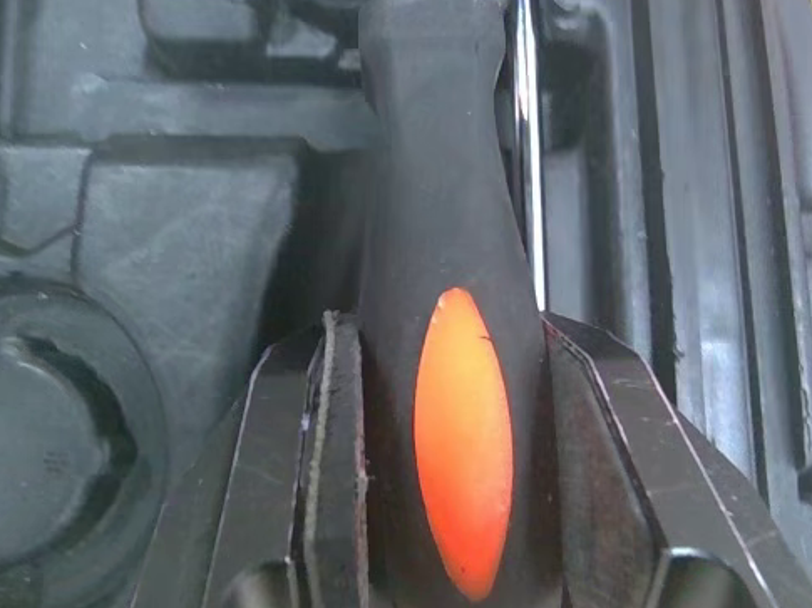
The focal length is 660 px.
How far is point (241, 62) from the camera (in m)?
0.119
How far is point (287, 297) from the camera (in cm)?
10.5
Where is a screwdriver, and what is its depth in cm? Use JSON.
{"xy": [464, 531], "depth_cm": 7.3}
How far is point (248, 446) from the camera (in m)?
0.065
